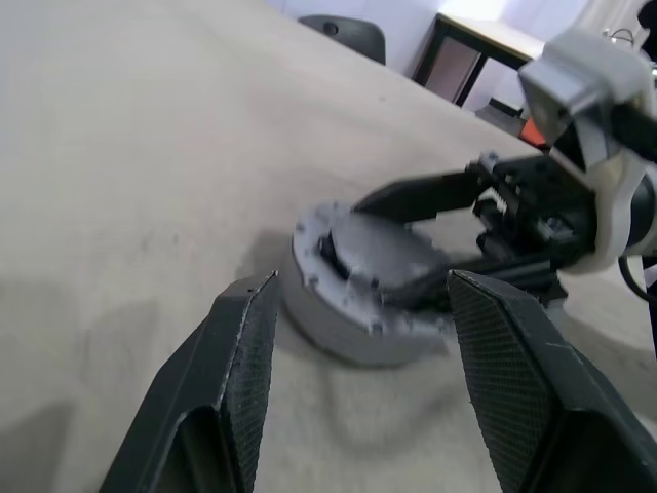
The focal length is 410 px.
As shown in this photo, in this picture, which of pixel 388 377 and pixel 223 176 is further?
pixel 223 176

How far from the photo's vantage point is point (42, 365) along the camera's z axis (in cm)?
12.4

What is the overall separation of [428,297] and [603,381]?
0.101 m

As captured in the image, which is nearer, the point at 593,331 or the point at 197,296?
the point at 197,296

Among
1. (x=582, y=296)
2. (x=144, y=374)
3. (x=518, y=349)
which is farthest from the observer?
(x=582, y=296)

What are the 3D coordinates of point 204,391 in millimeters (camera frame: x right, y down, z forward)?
(-19, 21, 61)

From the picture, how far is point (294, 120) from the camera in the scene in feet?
1.048

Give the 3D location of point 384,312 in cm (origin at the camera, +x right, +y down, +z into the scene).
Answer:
(2.2, 2.4, 15.9)

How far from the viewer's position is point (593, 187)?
0.584 ft

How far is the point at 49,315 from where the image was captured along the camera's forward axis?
0.136m

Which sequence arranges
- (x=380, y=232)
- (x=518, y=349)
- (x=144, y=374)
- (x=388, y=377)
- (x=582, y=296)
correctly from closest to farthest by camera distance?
(x=518, y=349) → (x=144, y=374) → (x=388, y=377) → (x=380, y=232) → (x=582, y=296)

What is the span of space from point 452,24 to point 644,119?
4.011 ft

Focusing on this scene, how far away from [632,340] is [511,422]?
0.733 feet

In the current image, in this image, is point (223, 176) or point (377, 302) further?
point (223, 176)

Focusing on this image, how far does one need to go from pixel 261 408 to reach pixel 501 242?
16.4 cm

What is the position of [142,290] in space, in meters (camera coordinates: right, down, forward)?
(-0.072, 0.015, 0.156)

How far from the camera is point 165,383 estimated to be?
0.064 meters

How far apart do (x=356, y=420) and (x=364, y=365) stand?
0.024 m

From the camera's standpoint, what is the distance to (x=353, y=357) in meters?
0.160

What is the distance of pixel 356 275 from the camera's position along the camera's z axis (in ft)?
0.557

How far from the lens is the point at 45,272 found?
0.486ft

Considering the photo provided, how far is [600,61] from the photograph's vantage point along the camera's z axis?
0.149 metres

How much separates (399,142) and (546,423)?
0.319 m
